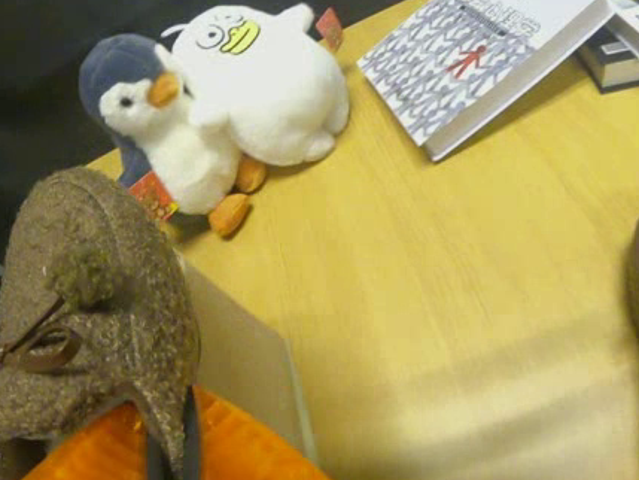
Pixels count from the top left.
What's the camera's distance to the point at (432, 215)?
Approximately 0.419 m.
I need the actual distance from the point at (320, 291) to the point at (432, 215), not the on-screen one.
Approximately 0.122 m.
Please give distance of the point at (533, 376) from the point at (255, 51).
Approximately 0.391 m.
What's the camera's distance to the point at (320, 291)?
Approximately 0.427 m.
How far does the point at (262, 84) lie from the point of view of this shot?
Approximately 0.424 m.
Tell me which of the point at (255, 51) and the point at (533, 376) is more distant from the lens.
The point at (255, 51).
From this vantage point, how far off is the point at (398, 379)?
Approximately 0.359 m.
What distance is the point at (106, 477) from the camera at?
Approximately 0.090 m.
